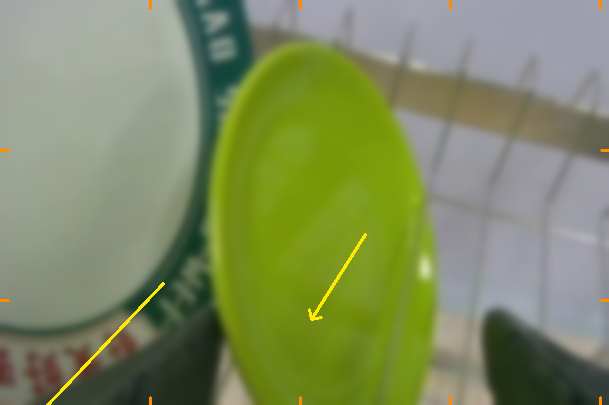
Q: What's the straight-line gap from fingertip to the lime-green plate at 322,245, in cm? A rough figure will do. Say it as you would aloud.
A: five centimetres
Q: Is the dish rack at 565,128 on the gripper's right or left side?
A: right
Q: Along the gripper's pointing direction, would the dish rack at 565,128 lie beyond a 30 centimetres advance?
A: no
